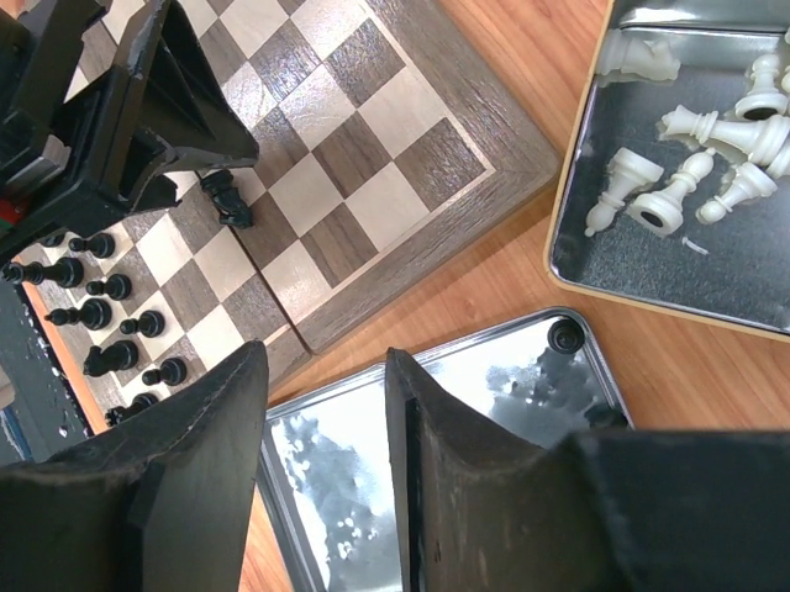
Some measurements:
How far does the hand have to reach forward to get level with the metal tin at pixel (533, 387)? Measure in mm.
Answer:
42 millimetres from the fingertips.
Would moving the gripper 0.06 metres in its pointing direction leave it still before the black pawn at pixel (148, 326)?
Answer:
Yes
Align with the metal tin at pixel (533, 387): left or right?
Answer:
That's right.
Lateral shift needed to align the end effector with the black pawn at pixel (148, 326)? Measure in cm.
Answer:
For the black pawn at pixel (148, 326): 10.4 centimetres left.
